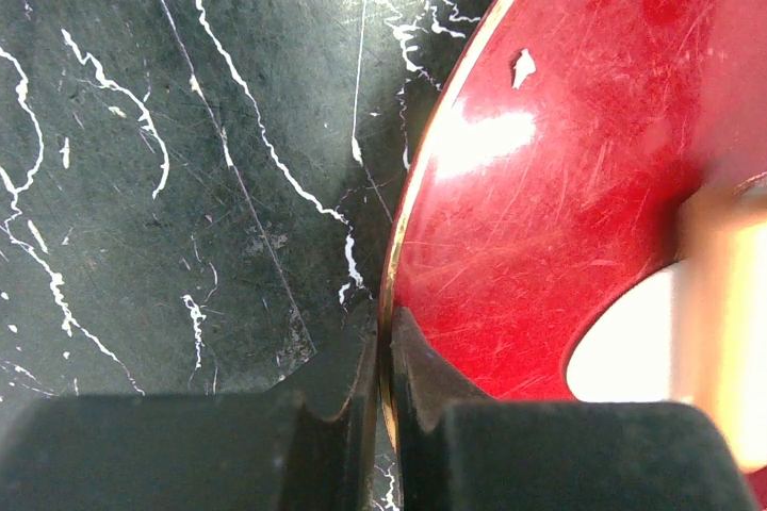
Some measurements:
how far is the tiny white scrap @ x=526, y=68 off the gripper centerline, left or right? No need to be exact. right: 4cm
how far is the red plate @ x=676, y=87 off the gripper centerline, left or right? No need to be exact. right: 9cm
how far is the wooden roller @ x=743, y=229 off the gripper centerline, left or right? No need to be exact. right: 12cm
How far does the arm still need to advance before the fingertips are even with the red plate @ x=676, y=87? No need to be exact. approx. 4cm
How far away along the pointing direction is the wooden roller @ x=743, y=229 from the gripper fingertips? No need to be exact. approx. 2cm
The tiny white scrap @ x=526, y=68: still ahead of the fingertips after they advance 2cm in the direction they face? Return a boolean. true
